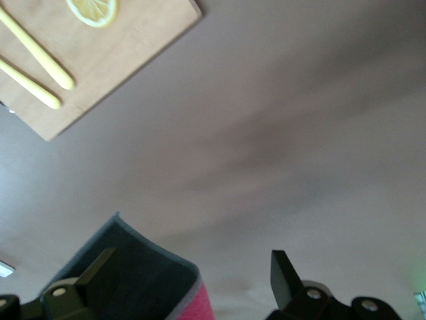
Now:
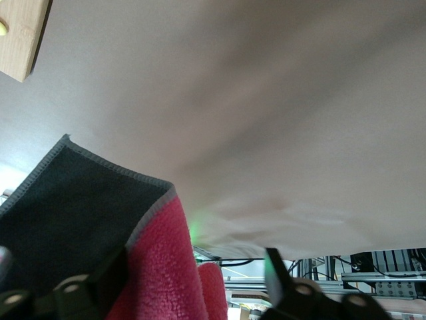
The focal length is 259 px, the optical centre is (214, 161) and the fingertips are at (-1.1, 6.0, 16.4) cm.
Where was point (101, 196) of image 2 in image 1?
[136, 268]
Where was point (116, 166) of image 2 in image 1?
[150, 242]
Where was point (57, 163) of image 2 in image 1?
[107, 235]
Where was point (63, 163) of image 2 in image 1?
[111, 235]
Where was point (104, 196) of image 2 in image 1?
[139, 268]
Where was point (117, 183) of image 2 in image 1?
[150, 258]
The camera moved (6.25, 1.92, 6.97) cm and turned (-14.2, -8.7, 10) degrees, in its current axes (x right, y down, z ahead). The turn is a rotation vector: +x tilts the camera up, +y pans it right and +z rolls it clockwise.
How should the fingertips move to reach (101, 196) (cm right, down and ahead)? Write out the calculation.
In image 1: (136, 268)
Lens distortion: small
Without the rotation = (136, 268) rotated by (14.2, 8.7, -10) degrees = (194, 204)
Disparity in x = 194 − 101 = 93 px
Pixels from centre = 194 − 214 = -20 px
Depth = (focal length × move right − pixels from centre × move ahead) ÷ disparity = (259 × 6.25 − (-20) × 6.97) ÷ 93 = (1618.75 − (-139.4)) ÷ 93 = 1758.15 ÷ 93 = 18.9 cm
Right of the camera = (x − centre x) × depth ÷ focal length = (101 − 214) × 18.9 ÷ 259 = -8.2 cm
Down from the camera = (y − centre y) × depth ÷ focal length = (196 − 161) × 18.9 ÷ 259 = 2.6 cm
From the fingertips = (right, down, depth) − fingertips = (-8.2, 2.6, 18.9) − (-1.1, 6.0, 16.4) = (-7.1, -3.4, 2.5) cm
Is that point where the fingertips would close? no
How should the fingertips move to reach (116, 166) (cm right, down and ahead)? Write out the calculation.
In image 1: (150, 242)
Lens distortion: small
Without the rotation = (150, 242) rotated by (14.2, 8.7, -10) degrees = (201, 180)
Disparity in x = 201 − 116 = 85 px
Pixels from centre = 201 − 214 = -13 px
Depth = (focal length × move right − pixels from centre × move ahead) ÷ disparity = (259 × 6.25 − (-13) × 6.97) ÷ 85 = (1618.75 − (-90.61)) ÷ 85 = 1709.36 ÷ 85 = 20.1 cm
Right of the camera = (x − centre x) × depth ÷ focal length = (116 − 214) × 20.1 ÷ 259 = -7.6 cm
Down from the camera = (y − centre y) × depth ÷ focal length = (166 − 161) × 20.1 ÷ 259 = 0.4 cm
From the fingertips = (right, down, depth) − fingertips = (-7.6, 0.4, 20.1) − (-1.1, 6.0, 16.4) = (-6.5, -5.6, 3.7) cm
Is that point where the fingertips would close? no
